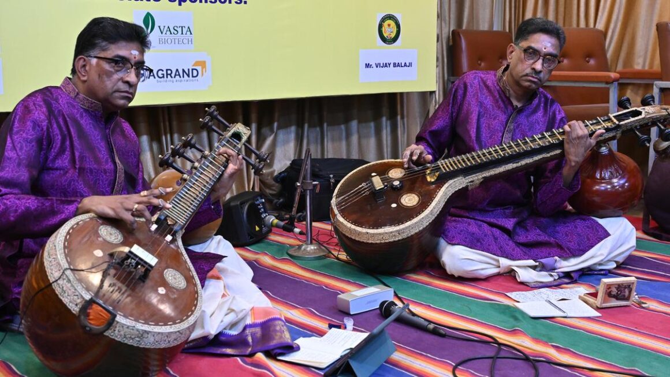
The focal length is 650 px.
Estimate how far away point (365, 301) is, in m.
2.576
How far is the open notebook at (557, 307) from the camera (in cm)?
256.8
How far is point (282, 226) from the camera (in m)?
3.430
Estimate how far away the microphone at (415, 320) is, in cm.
243.9
